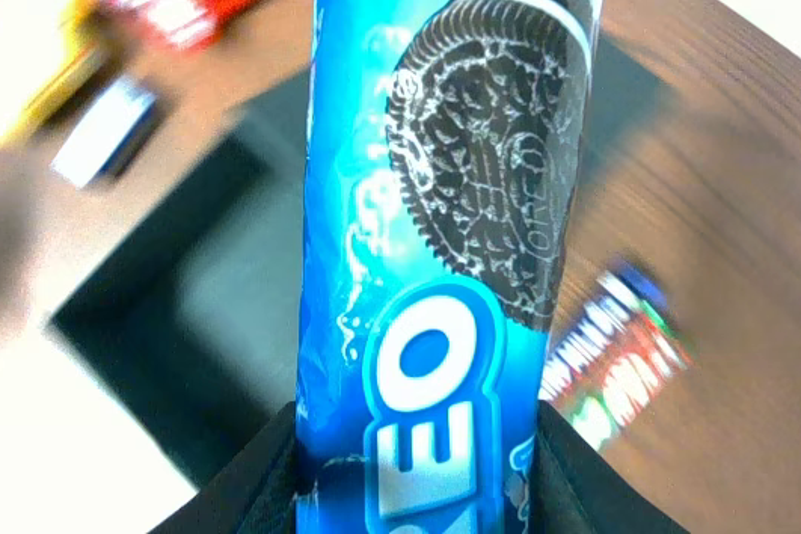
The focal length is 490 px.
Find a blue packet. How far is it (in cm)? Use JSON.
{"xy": [451, 73], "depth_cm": 6.4}
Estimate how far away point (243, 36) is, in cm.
40.1
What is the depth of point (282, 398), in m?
0.369
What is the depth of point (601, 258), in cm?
36.3
